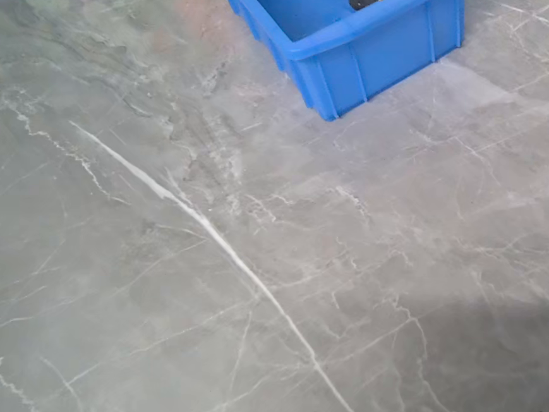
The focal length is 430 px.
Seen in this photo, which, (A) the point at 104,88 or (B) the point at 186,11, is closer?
(A) the point at 104,88

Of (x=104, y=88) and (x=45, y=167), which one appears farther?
(x=104, y=88)

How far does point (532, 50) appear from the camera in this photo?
26.4cm

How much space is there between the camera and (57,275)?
0.980 feet

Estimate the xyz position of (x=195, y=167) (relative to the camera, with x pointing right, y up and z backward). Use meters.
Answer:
(-0.046, 0.024, -0.313)

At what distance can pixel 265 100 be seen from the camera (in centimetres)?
32.9

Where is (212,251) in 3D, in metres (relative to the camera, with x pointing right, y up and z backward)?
(-0.030, -0.025, -0.267)

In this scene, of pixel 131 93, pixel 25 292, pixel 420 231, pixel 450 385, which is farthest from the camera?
pixel 131 93

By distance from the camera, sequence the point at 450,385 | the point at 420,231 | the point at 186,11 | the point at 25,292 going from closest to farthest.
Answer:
the point at 450,385
the point at 420,231
the point at 25,292
the point at 186,11

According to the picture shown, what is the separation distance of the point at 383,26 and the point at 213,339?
0.627 ft

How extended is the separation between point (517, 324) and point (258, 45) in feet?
0.959

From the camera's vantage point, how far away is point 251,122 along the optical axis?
321 mm

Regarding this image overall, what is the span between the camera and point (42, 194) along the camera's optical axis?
0.347m

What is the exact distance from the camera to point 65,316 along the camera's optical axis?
0.911 ft

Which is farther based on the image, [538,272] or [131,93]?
[131,93]

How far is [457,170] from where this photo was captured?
233 millimetres

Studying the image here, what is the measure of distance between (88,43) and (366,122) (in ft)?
0.941

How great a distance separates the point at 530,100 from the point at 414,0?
94 mm

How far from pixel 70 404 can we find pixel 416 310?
0.170m

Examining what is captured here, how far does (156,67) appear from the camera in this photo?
399 millimetres

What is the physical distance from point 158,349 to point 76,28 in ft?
1.122

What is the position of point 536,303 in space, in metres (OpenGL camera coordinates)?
(0.122, -0.044, -0.174)

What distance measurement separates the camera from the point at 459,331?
0.183 m
